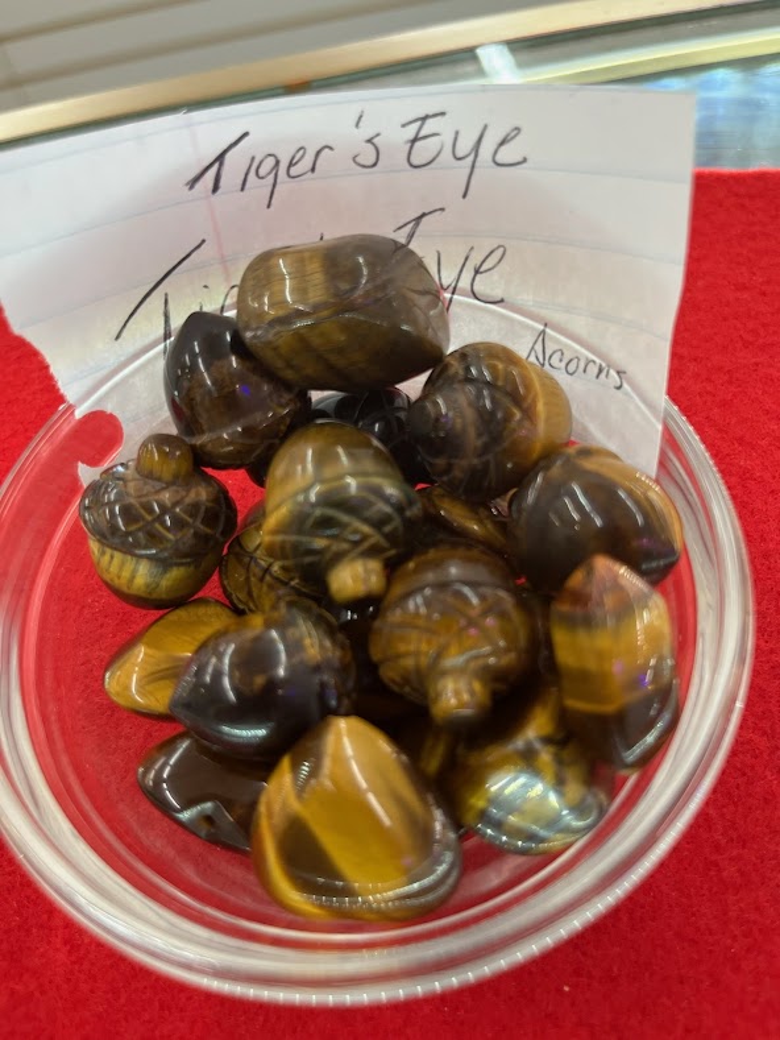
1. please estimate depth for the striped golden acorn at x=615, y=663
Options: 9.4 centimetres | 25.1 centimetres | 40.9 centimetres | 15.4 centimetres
15.4 centimetres
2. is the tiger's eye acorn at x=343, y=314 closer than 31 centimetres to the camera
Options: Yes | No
Yes
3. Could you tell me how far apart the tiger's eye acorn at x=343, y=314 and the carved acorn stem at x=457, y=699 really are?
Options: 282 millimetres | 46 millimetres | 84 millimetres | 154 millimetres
46 millimetres
